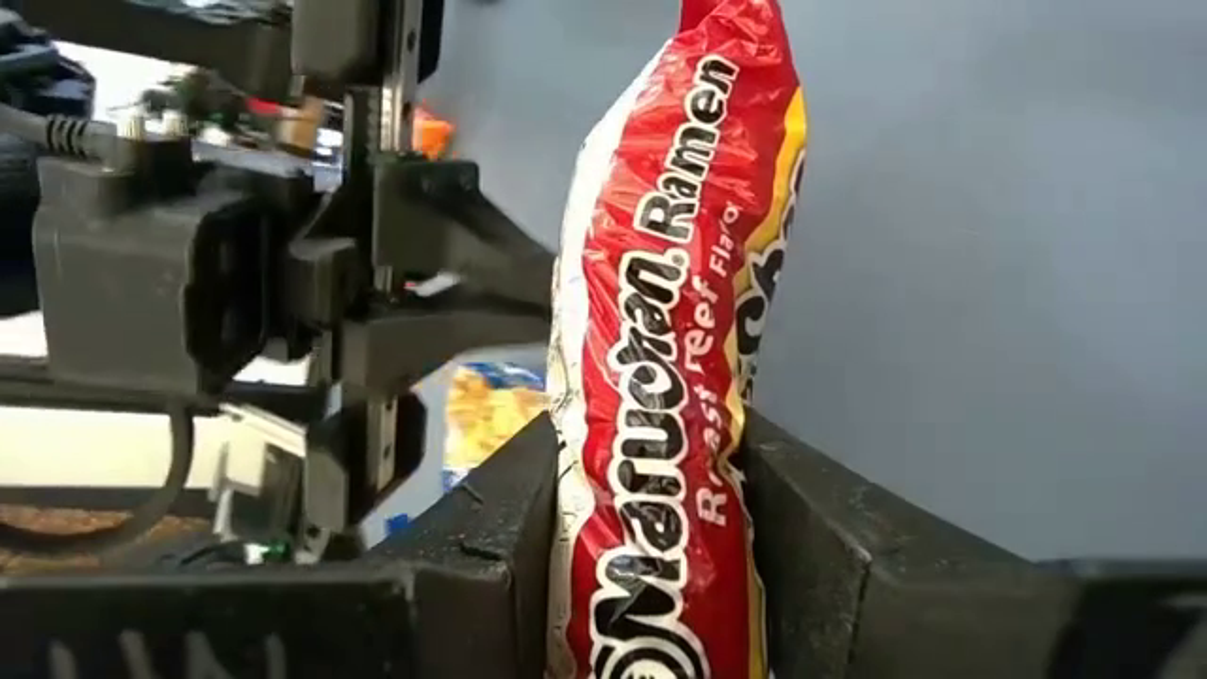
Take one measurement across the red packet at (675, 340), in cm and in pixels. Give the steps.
Real size ~ 3.1 cm
Edge pixels: (551, 331), (758, 346)
Size in the image = sqrt((758 - 551)**2 + (346 - 331)**2) = 208 px
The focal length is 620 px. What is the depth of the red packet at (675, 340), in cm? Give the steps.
Distance from the camera = focal length * real size / size in the image = 620 * 3.1 / 208 = 9.2 cm
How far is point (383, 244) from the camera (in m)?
0.178
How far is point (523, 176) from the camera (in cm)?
35.1
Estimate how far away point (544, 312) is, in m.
0.187
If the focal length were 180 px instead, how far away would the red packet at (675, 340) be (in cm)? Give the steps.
Distance from the camera = focal length * real size / size in the image = 180 * 3.1 / 208 = 2.7 cm
